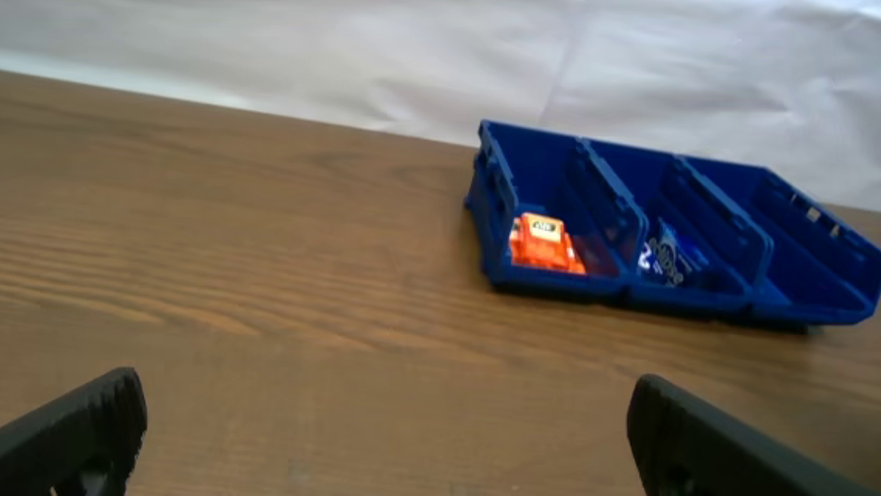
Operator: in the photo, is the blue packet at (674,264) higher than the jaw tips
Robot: Yes.
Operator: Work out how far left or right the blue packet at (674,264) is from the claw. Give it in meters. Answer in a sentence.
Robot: Seen from the wrist camera, the blue packet at (674,264) is offset from the fingertips by 0.223 m right.
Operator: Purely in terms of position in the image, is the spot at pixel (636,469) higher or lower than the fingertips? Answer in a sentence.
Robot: In the image, the spot at pixel (636,469) appears lower than the fingertips.
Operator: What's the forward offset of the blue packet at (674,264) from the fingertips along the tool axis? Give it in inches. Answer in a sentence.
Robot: Looking down the gripper's axis, the fingertips are behind the blue packet at (674,264) by 11.4 in.
